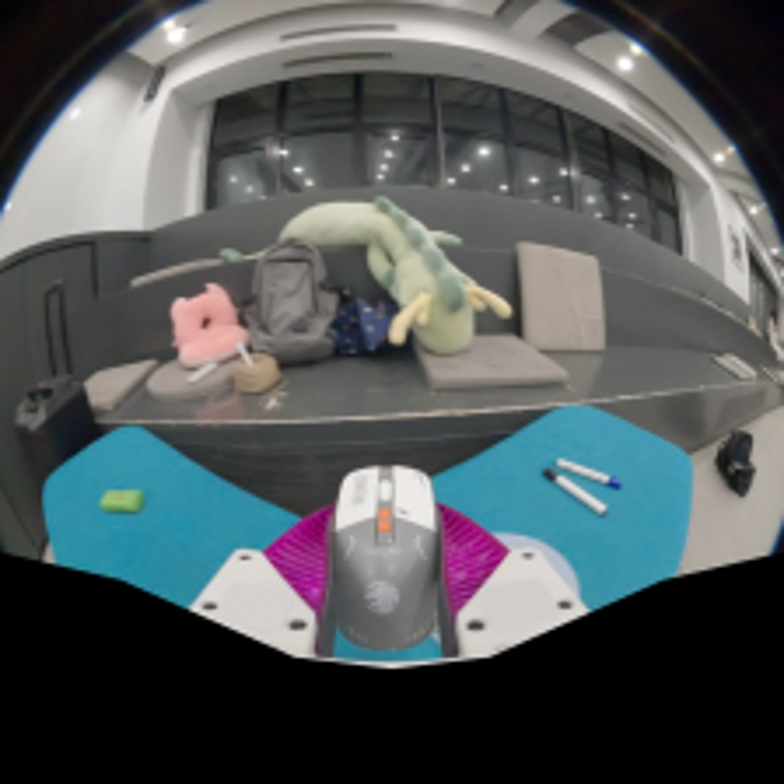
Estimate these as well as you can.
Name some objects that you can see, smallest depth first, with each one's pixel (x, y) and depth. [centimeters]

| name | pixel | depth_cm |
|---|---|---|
| beige seat cushion | [169, 383] | 82.5 |
| green dragon plush toy | [435, 299] | 87.3 |
| beige seat cushion | [491, 362] | 93.3 |
| gray backpack | [292, 306] | 98.4 |
| pink plush pillow | [208, 330] | 102.2 |
| beige seat cushion | [561, 292] | 112.5 |

